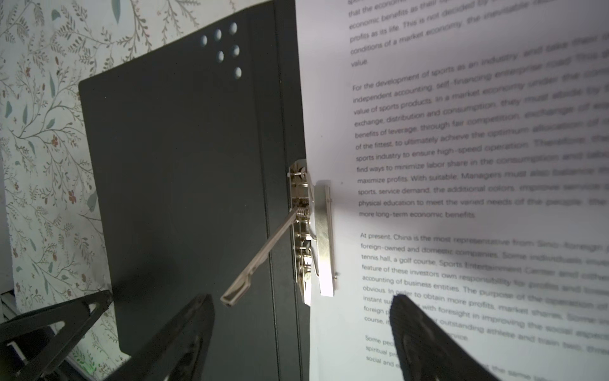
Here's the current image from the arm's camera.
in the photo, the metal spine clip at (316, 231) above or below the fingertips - Above.
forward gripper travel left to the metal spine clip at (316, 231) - 58 mm.
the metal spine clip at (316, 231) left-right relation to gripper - Right.
